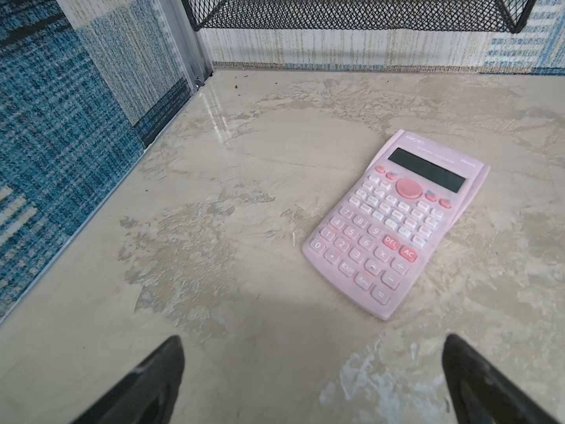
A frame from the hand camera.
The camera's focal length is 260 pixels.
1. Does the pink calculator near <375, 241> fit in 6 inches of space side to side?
yes
